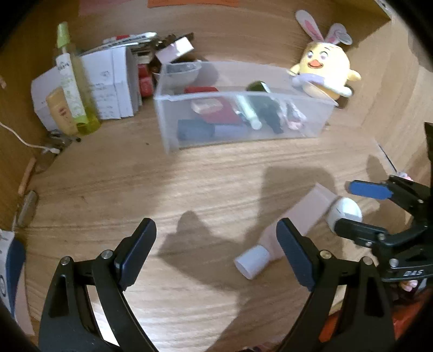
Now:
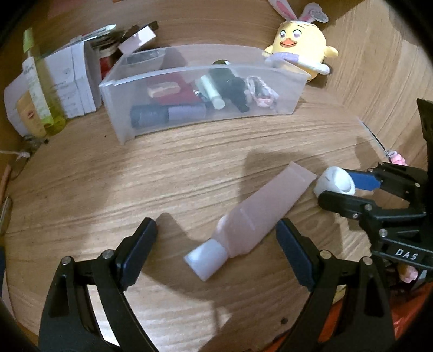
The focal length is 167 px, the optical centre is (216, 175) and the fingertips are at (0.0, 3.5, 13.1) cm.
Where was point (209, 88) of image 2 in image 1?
[247, 108]
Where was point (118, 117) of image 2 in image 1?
[167, 129]
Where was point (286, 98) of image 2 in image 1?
[313, 122]
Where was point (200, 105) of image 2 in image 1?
[242, 126]
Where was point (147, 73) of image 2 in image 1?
[198, 93]
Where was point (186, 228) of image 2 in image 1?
[234, 235]
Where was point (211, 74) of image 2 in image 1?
[251, 96]
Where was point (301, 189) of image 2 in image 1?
[324, 207]
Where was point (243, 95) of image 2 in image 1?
[278, 118]
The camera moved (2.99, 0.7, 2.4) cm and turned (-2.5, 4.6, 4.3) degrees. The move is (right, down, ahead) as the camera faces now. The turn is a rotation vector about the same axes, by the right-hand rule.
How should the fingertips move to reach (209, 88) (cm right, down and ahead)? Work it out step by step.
Same point in image 1: (247, 108)
Lens distortion: too large to triangulate
Depth by eye ≈ 15.8 cm
Right of the camera ≈ -0.8 cm
Down from the camera ≈ -9.1 cm
Offset = (right, down, depth) - fingertips = (-0.8, -9.1, 15.8) - (0.0, 3.5, 13.1) = (-0.8, -12.6, 2.7) cm
Between the fingers? no
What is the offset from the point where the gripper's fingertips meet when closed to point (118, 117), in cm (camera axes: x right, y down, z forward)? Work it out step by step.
Same point in image 1: (167, 129)
Lens distortion: too large to triangulate
Depth by eye ≈ 14.2 cm
Right of the camera ≈ -10.0 cm
Down from the camera ≈ -6.0 cm
Offset = (right, down, depth) - fingertips = (-10.0, -6.0, 14.2) - (0.0, 3.5, 13.1) = (-10.0, -9.5, 1.1) cm
Between the fingers? no
